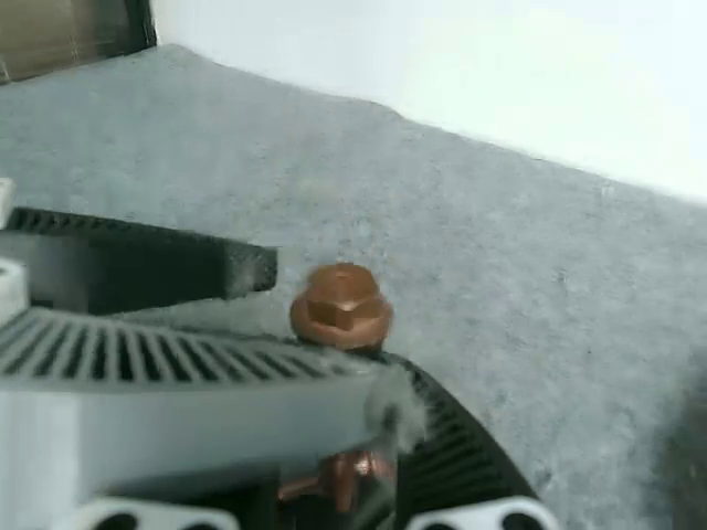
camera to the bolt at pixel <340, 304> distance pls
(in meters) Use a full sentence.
Measured from the camera, the bolt at pixel <340, 304> is 0.104 meters away.

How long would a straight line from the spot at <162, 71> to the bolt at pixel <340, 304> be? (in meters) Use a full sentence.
The 3D distance between the spot at <162, 71> and the bolt at pixel <340, 304> comes to 0.573 meters.

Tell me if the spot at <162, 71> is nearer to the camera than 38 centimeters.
nope

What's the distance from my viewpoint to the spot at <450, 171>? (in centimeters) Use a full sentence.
From the viewpoint of this photo, the spot at <450, 171> is 41.3 centimeters away.

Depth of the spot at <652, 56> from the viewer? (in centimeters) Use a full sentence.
The spot at <652, 56> appears at a camera distance of 35.7 centimeters.

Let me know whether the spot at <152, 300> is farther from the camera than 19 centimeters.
nope

